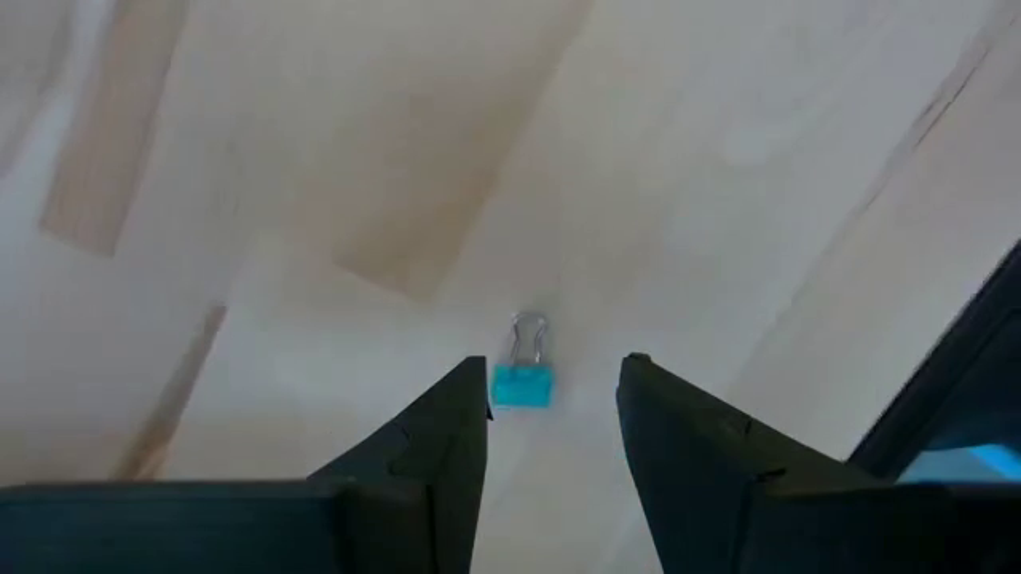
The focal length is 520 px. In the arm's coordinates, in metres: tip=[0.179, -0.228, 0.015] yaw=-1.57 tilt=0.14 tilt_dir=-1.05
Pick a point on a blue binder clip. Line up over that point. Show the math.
Blue binder clip: pixel (522, 383)
Spot straight below the gripper: (538, 331)
Error right in the image ≈ -0.004 m
Error up in the image ≈ -0.014 m
Image right, in the arm's axes = (cos(yaw), sin(yaw)) = (cos(-1.57), sin(-1.57)) = (0.001, -1.000)
Image up, in the arm's axes = (-sin(yaw), cos(yaw)) = (1.000, 0.001)
Move = error right × image right + error up × image up = -0.004 × (0.001, -1.000) + (-0.014) × (1.000, 0.001) = (-0.014, 0.004) m
Target = tip + move = (0.179, -0.228) + (-0.014, 0.004) = (0.165, -0.224) m
Distance to move = √((-0.014)² + 0.004²) = 0.015 m
Already lined up (within 0.02 m)? 0.015 < 0.02, so yes
